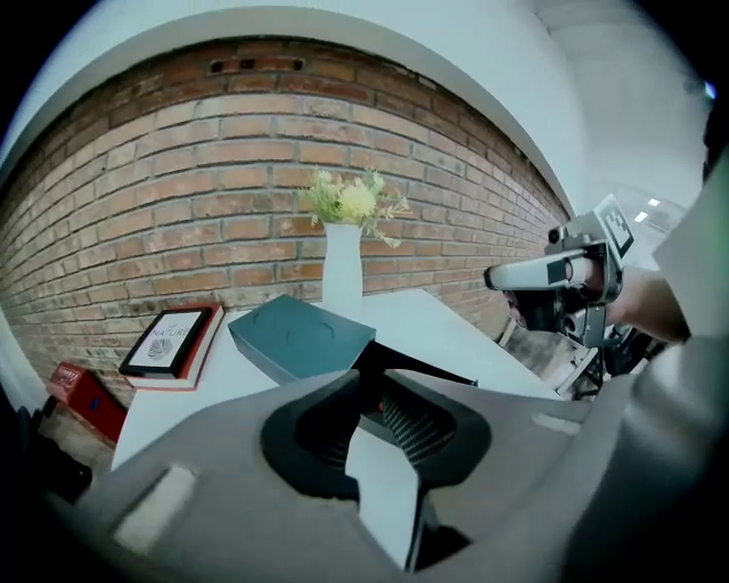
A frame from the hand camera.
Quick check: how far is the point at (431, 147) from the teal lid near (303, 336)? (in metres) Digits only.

0.619

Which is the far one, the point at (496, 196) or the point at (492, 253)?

point at (492, 253)

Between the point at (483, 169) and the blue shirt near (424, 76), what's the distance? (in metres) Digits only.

not found

